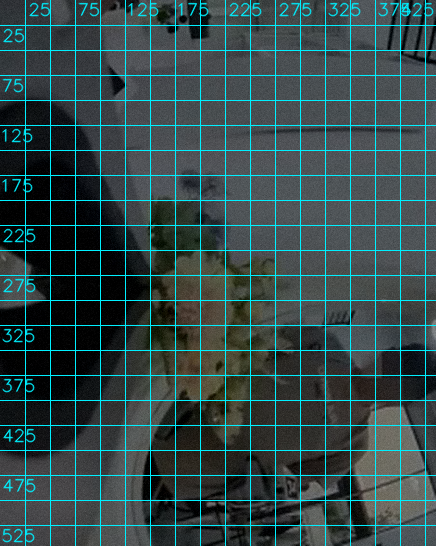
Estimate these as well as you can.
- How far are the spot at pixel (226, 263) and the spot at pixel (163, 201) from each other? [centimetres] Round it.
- I get 19 cm.
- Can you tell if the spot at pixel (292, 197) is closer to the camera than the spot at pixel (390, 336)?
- No
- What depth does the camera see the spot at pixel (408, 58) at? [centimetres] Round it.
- About 92 cm from the camera.
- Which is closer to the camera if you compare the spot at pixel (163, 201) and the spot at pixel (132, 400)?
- The spot at pixel (132, 400), by the look of it.
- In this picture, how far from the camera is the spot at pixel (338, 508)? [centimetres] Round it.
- Roughly 27 cm.
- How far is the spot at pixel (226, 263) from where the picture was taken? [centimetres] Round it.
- 36 cm.
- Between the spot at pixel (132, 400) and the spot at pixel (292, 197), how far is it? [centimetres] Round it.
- They're about 53 cm apart.
